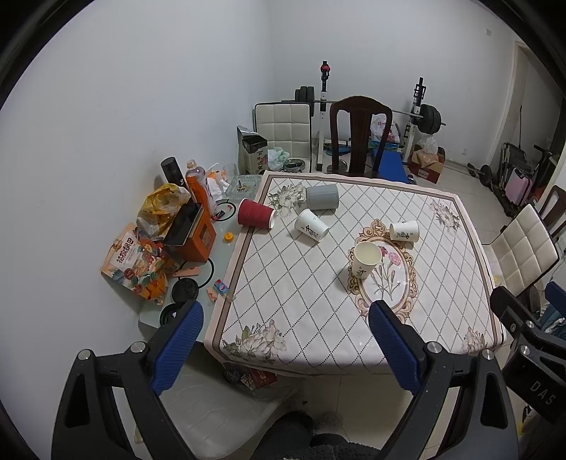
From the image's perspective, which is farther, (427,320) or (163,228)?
(163,228)

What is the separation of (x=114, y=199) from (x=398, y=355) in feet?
2.14

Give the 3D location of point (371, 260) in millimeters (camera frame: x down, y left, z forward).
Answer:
(55, -224, 525)

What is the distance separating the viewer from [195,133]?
0.78 metres

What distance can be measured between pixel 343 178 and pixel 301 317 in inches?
23.86

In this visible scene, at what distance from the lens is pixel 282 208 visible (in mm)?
772

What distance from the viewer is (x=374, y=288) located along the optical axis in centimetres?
55.6

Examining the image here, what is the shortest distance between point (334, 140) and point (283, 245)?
0.99 meters

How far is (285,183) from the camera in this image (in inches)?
33.99

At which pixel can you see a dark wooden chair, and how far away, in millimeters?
(359,134), 1269 millimeters

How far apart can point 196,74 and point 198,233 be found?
0.70 metres

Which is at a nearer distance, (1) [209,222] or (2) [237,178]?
(1) [209,222]

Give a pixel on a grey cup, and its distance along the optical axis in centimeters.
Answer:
(322, 197), 70.1 centimeters

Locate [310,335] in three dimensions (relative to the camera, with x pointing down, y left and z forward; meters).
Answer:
(0.233, -0.063, 0.492)

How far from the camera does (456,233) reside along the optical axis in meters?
0.65

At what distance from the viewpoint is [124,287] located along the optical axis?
0.49m

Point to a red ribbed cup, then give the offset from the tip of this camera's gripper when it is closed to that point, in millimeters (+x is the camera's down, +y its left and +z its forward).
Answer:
(255, 213), offset (-116, 89, 541)

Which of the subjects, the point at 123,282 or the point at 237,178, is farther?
the point at 237,178

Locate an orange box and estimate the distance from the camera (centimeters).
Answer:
[193,232], 56.6 centimeters

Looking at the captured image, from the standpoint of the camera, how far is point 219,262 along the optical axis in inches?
25.54

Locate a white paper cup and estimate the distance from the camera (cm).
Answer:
(366, 259), 53.2 cm

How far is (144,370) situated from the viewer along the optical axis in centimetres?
5.9

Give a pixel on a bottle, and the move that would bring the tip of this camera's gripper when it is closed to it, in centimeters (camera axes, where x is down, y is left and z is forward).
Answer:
(196,182), offset (-21.7, 28.1, 51.0)
